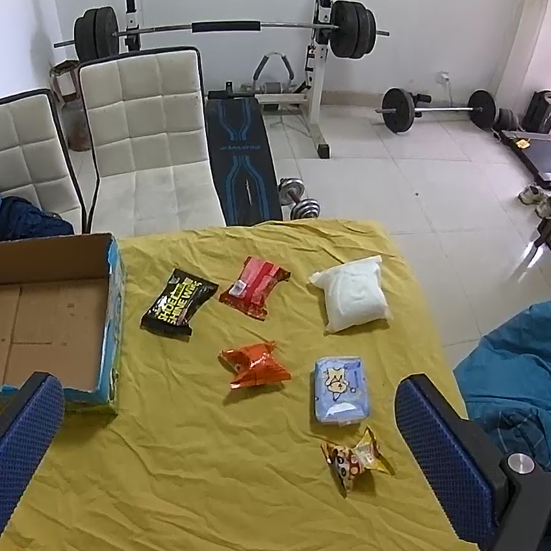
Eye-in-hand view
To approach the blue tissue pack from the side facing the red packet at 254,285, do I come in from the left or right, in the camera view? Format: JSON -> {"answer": "left"}
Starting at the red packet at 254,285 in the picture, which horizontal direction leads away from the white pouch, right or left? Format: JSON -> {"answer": "left"}
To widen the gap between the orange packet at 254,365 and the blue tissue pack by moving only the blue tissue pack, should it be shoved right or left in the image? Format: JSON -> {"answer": "right"}
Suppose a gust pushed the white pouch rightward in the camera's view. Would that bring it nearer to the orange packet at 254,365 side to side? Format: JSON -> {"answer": "no"}
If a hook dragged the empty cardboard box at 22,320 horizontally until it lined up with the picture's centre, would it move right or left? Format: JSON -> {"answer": "right"}
